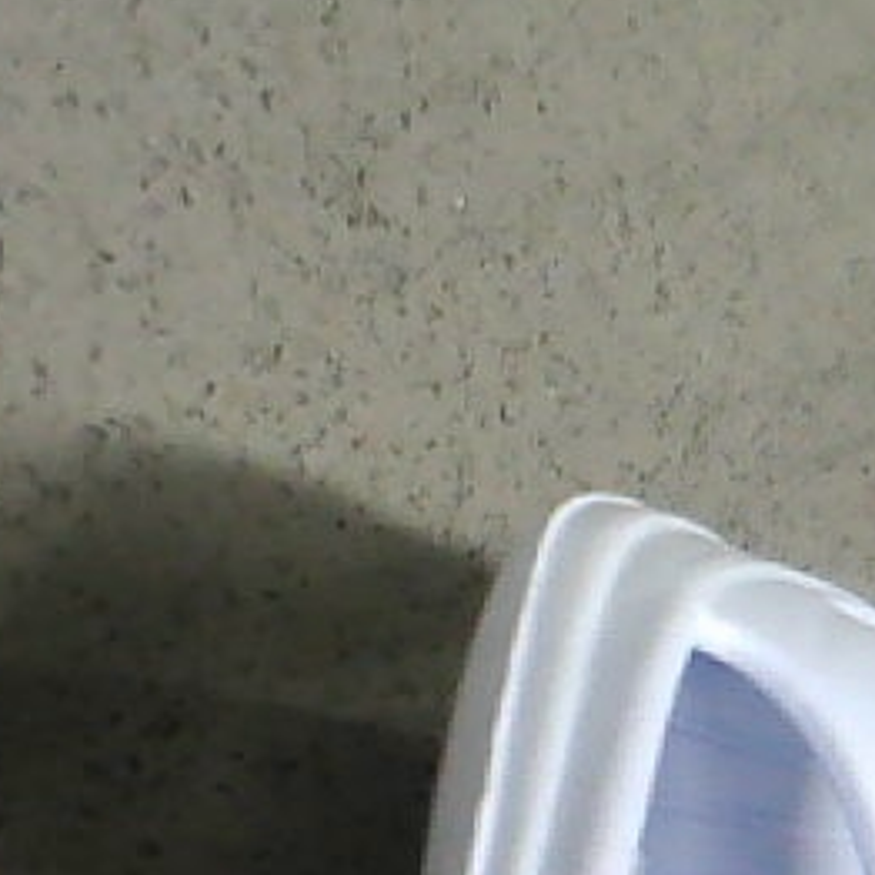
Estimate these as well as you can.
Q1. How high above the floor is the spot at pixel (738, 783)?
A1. about 6.8 cm

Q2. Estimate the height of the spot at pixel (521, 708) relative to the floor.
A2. about 7.8 cm

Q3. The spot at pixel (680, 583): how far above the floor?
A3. about 7.9 cm

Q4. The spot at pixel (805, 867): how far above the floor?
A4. about 7.1 cm

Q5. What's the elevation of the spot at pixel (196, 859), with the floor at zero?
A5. about 0.0 cm

